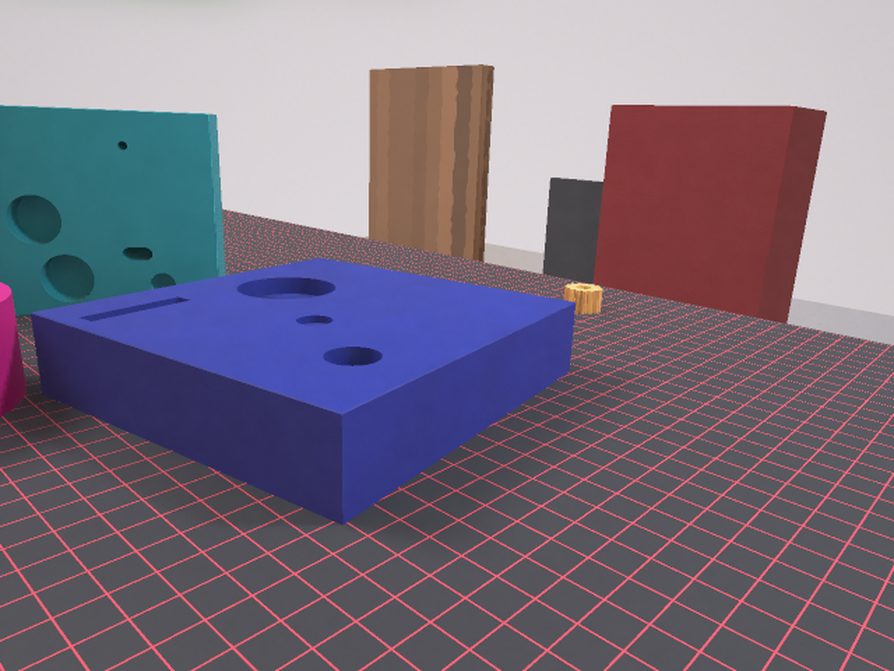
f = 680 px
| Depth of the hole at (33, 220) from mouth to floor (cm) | 2 |
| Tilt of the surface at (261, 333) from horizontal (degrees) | 0 |
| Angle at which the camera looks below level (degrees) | 17 |
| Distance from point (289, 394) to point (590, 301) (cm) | 32 |
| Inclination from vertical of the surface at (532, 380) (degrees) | 0 |
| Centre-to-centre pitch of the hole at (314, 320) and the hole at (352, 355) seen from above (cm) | 5 |
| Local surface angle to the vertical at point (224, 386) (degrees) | 0 |
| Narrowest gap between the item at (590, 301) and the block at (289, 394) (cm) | 12 |
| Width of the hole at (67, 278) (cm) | 3 |
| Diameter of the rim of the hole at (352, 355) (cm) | 2 |
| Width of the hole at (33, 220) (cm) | 3 |
